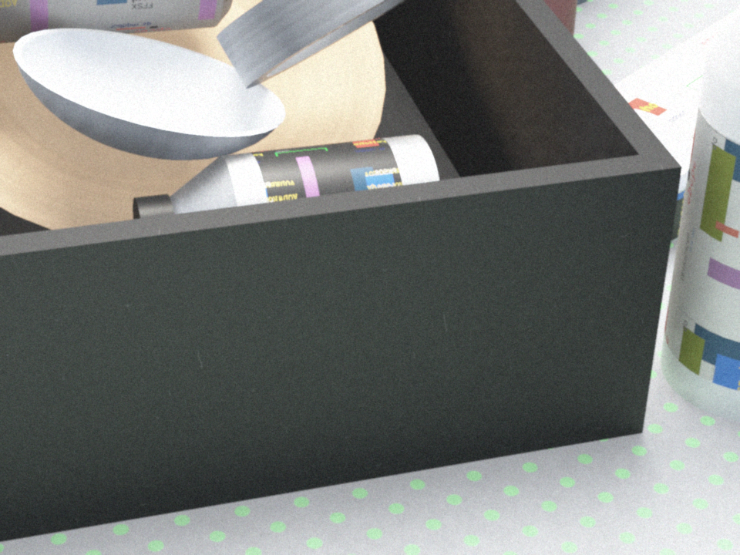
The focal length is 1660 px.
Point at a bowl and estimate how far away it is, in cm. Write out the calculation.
Pixel: (145, 94)
Opposite edges: (18, 65), (273, 129)
Span in pixels = √((273 − 18)² + (129 − 65)²) = 263 px
Actual span ≈ 10.2 cm
Depth = focal length × actual span ÷ span in pixels = 1660 × 10.2 ÷ 263 = 64.4 cm
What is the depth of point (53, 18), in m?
0.70
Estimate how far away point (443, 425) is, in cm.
61.2
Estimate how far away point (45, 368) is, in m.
0.55
